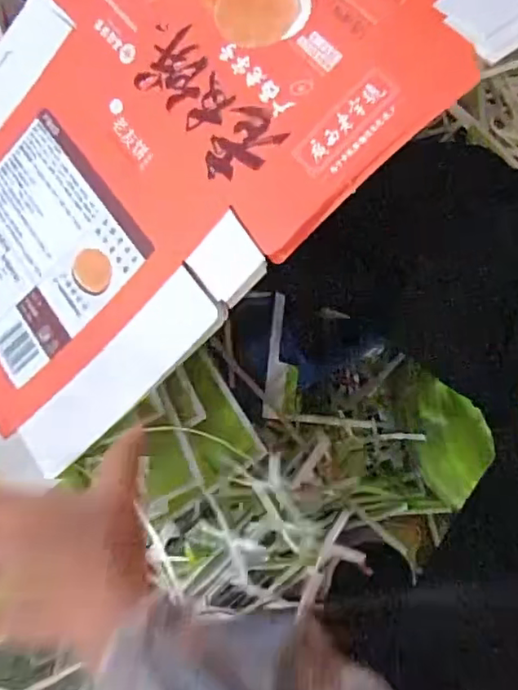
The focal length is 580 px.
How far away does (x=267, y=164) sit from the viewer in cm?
35.1

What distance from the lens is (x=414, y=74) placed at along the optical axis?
0.31 m

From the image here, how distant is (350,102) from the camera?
12.78 inches

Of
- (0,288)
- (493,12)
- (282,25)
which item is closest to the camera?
(493,12)

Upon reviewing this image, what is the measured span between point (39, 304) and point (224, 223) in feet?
0.54

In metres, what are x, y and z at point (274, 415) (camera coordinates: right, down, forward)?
(0.018, 0.070, 0.632)

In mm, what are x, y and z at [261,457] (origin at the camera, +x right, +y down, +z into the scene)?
(5, 105, 594)

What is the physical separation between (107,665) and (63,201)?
0.984 feet

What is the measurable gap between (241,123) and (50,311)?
0.646ft

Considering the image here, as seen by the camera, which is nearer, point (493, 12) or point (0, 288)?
point (493, 12)

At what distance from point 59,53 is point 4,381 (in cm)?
25.1

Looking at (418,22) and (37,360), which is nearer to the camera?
(418,22)

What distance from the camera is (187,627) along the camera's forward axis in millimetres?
287

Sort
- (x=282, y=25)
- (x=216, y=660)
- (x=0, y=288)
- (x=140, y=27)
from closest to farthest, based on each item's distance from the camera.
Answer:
(x=216, y=660), (x=282, y=25), (x=140, y=27), (x=0, y=288)

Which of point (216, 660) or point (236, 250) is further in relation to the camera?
point (236, 250)

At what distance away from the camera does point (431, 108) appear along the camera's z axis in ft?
1.00

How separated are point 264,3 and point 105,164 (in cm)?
15.9

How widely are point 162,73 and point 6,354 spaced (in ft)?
0.77

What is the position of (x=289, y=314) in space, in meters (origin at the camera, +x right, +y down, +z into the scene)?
(0.036, -0.039, 0.653)

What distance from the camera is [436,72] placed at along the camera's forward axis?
0.31m

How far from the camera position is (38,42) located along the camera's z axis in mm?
435

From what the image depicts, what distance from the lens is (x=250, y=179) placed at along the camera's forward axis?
0.36 metres

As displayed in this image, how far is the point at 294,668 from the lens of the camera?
28.2 centimetres
